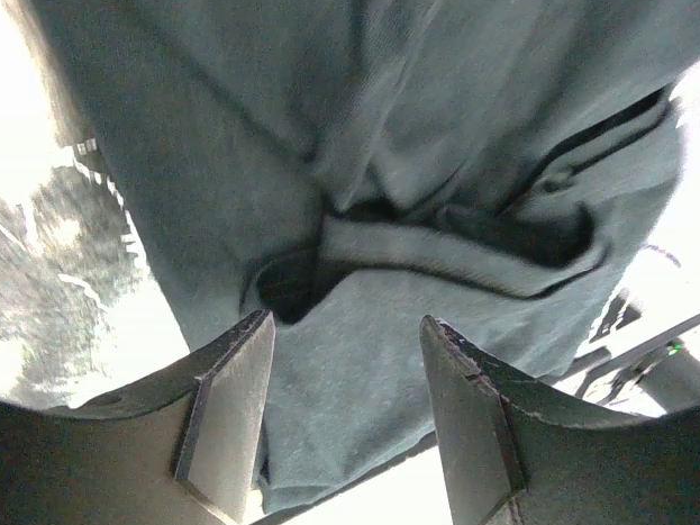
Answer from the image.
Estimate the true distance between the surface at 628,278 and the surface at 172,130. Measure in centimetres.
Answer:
33.1 cm.
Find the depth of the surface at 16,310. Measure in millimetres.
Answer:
136 mm.
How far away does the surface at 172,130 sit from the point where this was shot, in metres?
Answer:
0.117 m.
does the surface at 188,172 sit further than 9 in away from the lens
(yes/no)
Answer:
No.
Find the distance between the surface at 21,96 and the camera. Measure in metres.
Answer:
0.104 m.
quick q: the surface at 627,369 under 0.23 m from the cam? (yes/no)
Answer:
No.
